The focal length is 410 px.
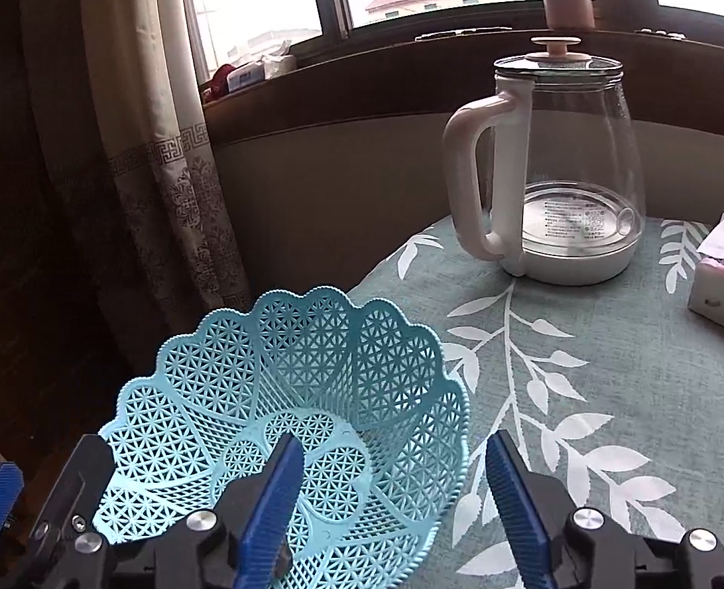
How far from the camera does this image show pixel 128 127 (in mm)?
811

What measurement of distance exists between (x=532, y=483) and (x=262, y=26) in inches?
41.91

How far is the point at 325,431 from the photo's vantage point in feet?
0.790

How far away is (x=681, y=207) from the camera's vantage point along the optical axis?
397 mm

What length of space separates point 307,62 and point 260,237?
422mm

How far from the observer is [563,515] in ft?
0.238

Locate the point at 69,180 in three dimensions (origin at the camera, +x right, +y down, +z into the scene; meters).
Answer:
(-0.988, -0.409, 1.078)

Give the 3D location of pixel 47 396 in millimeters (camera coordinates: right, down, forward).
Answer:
(-1305, 371, 1267)

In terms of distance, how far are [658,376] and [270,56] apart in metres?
0.849

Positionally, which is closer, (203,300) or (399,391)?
(399,391)

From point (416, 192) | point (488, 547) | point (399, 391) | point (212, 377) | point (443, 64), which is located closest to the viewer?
point (488, 547)

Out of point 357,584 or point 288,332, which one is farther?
point 288,332

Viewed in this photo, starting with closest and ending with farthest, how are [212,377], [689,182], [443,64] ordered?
1. [212,377]
2. [689,182]
3. [443,64]

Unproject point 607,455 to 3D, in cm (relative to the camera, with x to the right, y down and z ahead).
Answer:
(13.6, 8.7, 18.3)

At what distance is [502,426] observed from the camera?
22.0cm

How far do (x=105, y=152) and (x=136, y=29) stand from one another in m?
0.336

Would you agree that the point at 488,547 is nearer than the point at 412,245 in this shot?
Yes

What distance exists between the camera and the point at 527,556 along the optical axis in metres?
0.071

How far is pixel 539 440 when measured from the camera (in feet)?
0.673

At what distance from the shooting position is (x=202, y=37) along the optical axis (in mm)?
942

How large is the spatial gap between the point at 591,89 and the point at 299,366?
0.974 feet

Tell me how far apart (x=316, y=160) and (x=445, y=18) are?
0.354m

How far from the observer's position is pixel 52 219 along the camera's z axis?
3.973 feet
